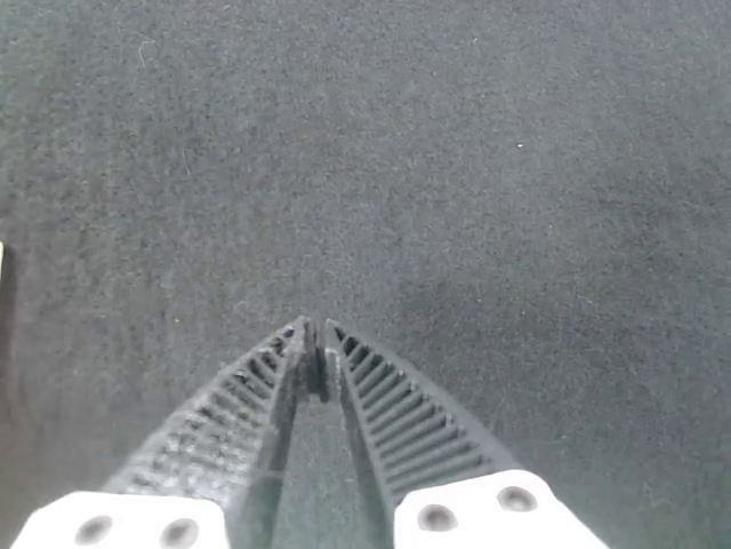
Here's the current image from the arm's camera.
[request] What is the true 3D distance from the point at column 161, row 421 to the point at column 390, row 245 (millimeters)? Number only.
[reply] 93
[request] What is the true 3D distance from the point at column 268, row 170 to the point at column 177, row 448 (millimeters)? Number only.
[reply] 117
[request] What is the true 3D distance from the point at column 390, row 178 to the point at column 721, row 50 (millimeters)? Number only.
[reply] 136
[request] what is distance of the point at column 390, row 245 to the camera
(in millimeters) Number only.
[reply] 177
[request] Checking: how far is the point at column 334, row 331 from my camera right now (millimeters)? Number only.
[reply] 127
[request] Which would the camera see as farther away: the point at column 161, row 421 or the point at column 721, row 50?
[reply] point at column 721, row 50
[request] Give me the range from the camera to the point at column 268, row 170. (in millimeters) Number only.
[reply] 185
